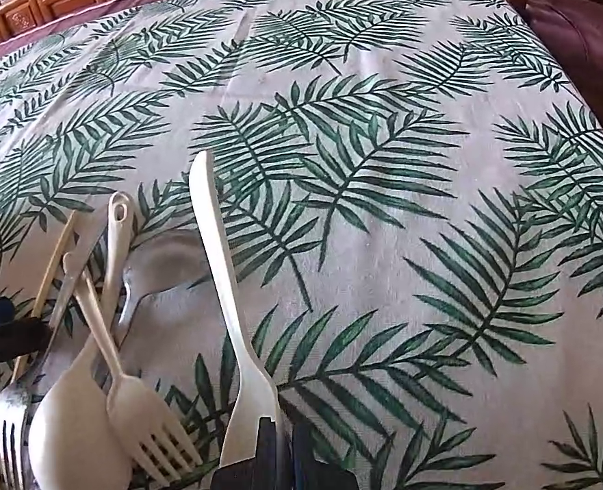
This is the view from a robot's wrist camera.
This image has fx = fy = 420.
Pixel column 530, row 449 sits 0.139m from the camera.
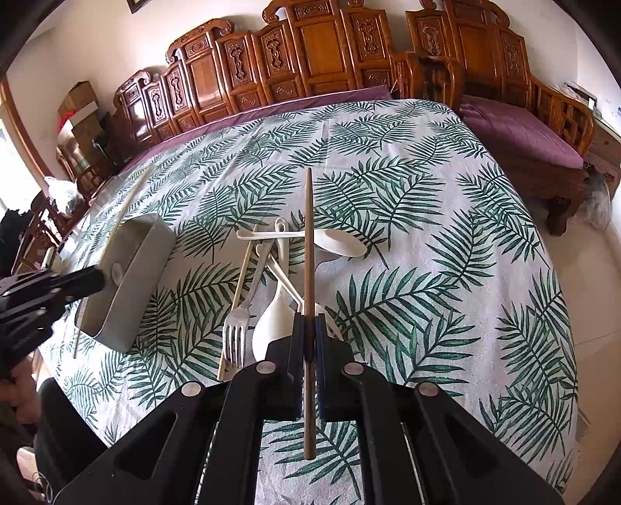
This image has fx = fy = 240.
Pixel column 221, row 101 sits 1.119m from the camera.
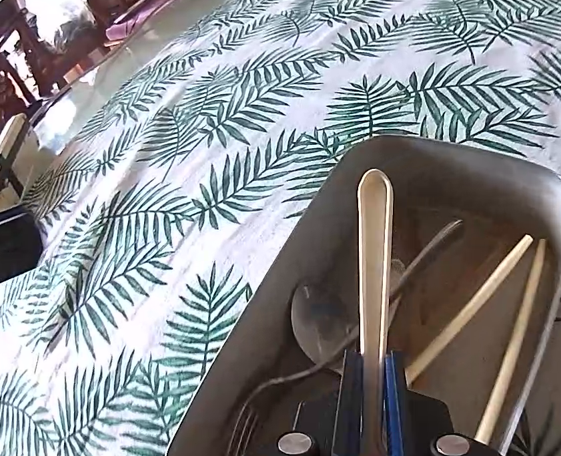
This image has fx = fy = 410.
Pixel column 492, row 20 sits 0.346m from the camera.
